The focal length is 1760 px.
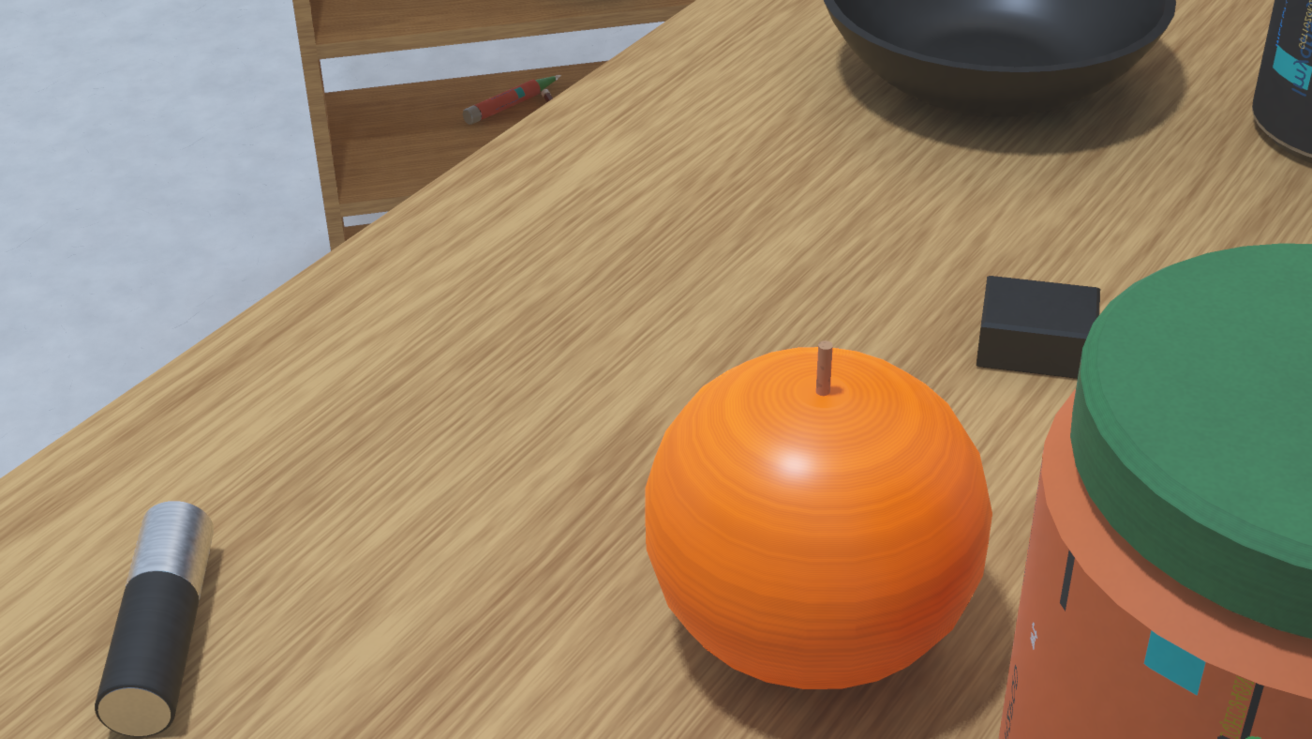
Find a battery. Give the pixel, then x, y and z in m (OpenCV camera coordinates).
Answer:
[156,621], at (-0.093, 0.047, 0.329)

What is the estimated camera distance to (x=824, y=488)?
296 mm

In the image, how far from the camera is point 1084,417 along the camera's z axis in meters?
0.240

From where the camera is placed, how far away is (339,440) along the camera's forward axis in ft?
1.284

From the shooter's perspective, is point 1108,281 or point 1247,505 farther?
point 1108,281

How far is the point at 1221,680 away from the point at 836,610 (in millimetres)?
83

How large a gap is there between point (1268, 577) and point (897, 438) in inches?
3.66

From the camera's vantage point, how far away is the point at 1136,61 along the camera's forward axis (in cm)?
48.1

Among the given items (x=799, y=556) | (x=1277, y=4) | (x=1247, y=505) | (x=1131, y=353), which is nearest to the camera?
(x=1247, y=505)

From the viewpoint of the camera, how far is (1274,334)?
24.7 centimetres

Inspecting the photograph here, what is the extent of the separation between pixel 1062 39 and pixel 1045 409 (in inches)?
6.81

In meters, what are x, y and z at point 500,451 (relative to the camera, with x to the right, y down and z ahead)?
(-0.034, 0.018, 0.388)

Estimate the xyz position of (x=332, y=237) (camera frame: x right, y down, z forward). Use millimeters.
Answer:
(-337, -137, 1829)

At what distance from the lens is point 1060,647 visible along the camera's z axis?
251 mm

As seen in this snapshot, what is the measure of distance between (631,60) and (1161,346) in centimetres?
31.0

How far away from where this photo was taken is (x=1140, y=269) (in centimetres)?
44.0

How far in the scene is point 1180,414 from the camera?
23.3 centimetres
